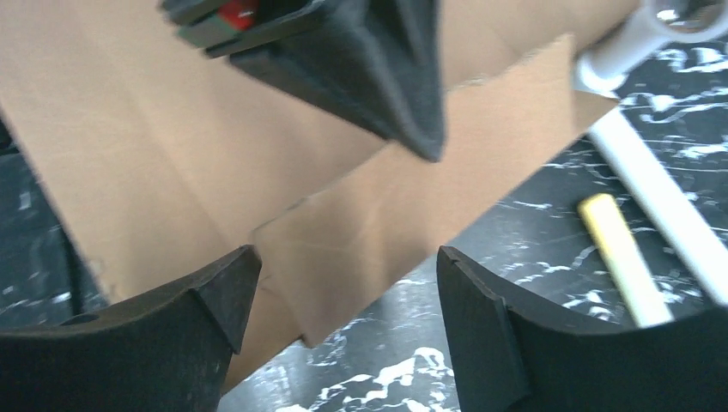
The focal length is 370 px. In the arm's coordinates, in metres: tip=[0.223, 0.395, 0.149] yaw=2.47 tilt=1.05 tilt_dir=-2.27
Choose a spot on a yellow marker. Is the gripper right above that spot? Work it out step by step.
Yellow marker: pixel (621, 258)
Spot straight below the gripper: (345, 253)
Error right in the picture ≈ 0.205 m
Error up in the picture ≈ 0.002 m
Picture right, in the arm's axes = (cos(yaw), sin(yaw)) = (cos(2.47), sin(2.47)) = (-0.783, 0.622)
Picture up, in the arm's axes = (-sin(yaw), cos(yaw)) = (-0.622, -0.783)
Move = error right · picture right + error up · picture up = 0.205 · (-0.783, 0.622) + 0.002 · (-0.622, -0.783) = (-0.162, 0.126) m
New position = tip + move = (0.223, 0.395) + (-0.162, 0.126) = (0.061, 0.521) m
Distance to move = √((-0.162)² + 0.126²) = 0.205 m
Lined up (within 0.02 m)? 0.205 ≥ 0.02, so no
